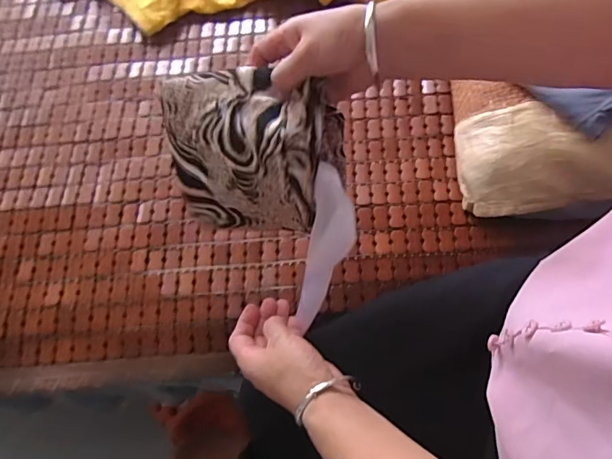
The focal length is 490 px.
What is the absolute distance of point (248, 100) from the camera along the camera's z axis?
1.394 ft

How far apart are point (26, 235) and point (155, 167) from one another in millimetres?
156

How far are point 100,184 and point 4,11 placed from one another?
0.322 meters

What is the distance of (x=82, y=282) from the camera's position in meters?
0.548

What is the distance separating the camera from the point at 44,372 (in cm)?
51.8

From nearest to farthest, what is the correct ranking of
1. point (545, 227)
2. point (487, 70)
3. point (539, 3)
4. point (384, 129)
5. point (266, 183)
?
point (539, 3) < point (487, 70) < point (266, 183) < point (545, 227) < point (384, 129)

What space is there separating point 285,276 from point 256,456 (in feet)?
0.807

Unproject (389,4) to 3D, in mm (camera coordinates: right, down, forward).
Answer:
(63, -165, 374)

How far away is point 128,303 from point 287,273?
6.62 inches

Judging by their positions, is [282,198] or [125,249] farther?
[125,249]

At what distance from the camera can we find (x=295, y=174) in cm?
40.5

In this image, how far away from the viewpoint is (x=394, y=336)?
0.440 metres

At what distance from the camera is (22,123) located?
65.9 centimetres

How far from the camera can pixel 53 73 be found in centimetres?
68.1

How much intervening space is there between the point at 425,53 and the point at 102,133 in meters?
0.425

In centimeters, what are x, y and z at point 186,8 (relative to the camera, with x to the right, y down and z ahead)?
(-15.1, -28.6, 69.1)

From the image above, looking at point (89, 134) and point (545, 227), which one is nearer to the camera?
point (545, 227)

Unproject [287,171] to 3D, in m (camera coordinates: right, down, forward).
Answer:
(-0.013, -0.046, 0.405)

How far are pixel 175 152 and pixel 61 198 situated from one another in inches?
8.52

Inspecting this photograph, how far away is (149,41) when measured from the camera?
2.258 feet

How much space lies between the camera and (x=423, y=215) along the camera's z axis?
53.9 centimetres

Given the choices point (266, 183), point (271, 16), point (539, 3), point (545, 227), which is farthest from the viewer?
point (271, 16)

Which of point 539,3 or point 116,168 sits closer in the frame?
point 539,3
